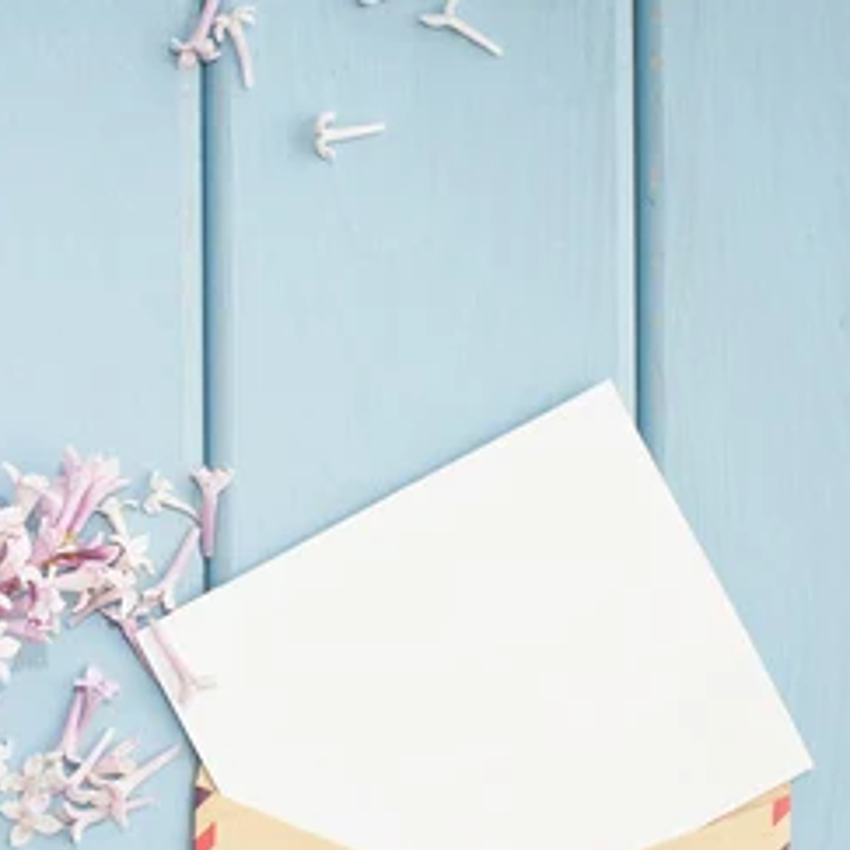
[request] camera to the white paper card inside envelope at (491, 673) distance pls
Use cm. Number only.
[reply] 73.5
